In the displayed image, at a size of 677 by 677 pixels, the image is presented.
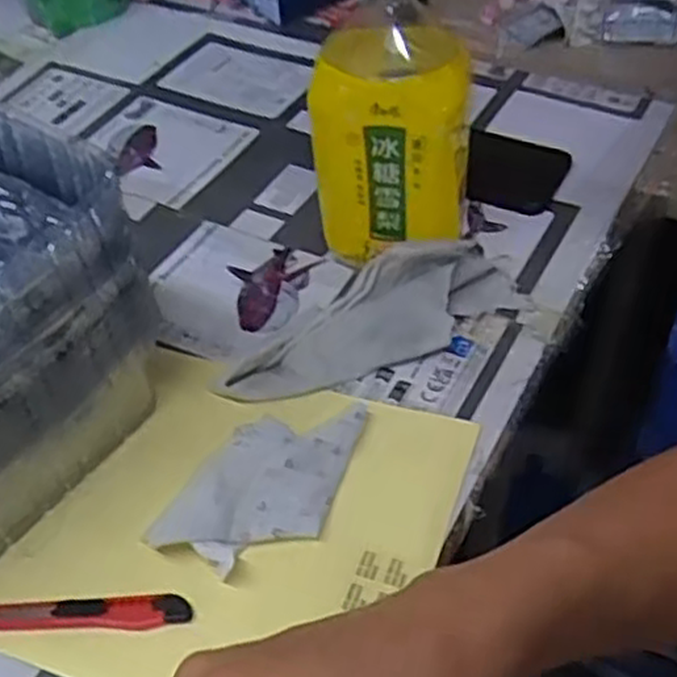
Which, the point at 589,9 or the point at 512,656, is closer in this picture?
the point at 512,656

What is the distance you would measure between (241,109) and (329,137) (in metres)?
0.24

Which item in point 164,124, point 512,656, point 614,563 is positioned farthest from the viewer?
point 164,124

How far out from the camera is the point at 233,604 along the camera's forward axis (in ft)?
1.37

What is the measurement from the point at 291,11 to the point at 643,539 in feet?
2.21

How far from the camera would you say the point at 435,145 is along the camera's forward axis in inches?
19.22

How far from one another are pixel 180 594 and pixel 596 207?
1.347 feet

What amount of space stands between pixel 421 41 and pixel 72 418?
30.9 centimetres

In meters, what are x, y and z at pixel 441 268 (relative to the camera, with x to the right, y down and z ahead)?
(0.068, -0.046, 0.549)

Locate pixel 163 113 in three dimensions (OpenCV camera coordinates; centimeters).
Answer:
(-15.4, -19.8, 74.0)

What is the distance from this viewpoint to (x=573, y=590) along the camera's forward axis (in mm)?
281

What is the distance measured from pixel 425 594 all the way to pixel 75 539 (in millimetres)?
240

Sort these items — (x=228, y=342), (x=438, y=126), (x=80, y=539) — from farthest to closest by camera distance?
(x=228, y=342) → (x=438, y=126) → (x=80, y=539)

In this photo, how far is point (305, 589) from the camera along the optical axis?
0.43 meters

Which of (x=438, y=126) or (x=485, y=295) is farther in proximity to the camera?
(x=485, y=295)

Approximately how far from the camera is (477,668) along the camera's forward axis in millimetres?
256

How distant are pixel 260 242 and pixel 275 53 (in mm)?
282

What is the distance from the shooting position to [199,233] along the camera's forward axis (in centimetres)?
63.3

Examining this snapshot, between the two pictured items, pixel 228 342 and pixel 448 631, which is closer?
pixel 448 631

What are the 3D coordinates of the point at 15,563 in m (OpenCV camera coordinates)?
(-0.172, 0.120, 0.436)

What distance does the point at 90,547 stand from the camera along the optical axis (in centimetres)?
44.2

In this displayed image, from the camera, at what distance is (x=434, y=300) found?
544 millimetres

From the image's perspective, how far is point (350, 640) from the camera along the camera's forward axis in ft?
0.85
